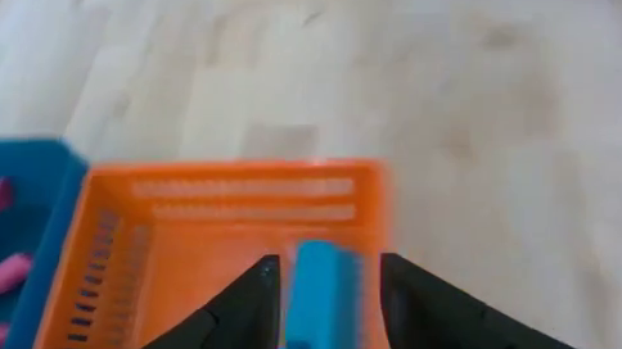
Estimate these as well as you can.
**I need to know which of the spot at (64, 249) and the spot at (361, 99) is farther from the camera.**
the spot at (361, 99)

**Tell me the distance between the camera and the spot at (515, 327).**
6.7 cm

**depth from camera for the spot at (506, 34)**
27.8 cm

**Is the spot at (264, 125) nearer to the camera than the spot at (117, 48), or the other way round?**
the spot at (264, 125)

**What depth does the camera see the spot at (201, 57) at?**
31.1 cm

